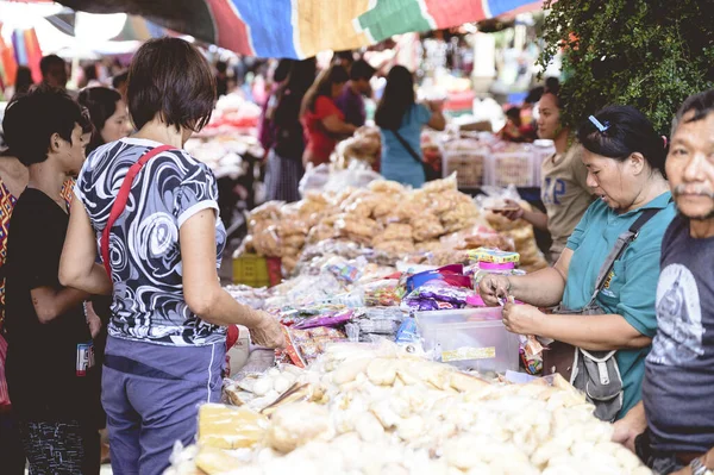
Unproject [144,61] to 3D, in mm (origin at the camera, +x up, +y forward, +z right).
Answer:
(536, 2439, -646)

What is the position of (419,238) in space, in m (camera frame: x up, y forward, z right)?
(-0.01, 5.62, 0.44)

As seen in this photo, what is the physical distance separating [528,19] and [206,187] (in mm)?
9245

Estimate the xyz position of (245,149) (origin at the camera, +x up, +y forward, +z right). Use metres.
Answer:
(1.27, 11.58, -1.61)

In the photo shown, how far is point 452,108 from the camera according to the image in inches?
593

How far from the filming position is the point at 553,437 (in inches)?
80.9

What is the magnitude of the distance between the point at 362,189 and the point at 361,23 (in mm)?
2097

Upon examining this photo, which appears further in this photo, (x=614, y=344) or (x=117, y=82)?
(x=117, y=82)

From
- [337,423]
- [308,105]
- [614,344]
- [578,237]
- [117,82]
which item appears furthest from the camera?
[308,105]

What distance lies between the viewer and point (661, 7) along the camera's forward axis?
350cm

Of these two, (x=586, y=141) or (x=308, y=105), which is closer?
(x=586, y=141)

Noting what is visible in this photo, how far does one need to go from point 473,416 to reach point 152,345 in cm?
98

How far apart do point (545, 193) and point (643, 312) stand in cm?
254

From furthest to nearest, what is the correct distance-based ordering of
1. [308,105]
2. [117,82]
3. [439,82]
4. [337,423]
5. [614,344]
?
[439,82] > [308,105] > [117,82] > [614,344] > [337,423]

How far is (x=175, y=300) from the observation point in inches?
95.5

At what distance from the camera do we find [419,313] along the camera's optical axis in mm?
3076

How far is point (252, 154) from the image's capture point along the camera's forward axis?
456 inches

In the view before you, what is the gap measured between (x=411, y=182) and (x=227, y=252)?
3.47 meters

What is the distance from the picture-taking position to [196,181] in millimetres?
2363

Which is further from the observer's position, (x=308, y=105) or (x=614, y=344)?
(x=308, y=105)

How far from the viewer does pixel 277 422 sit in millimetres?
2021

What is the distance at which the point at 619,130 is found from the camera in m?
2.63

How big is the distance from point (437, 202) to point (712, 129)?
154 inches
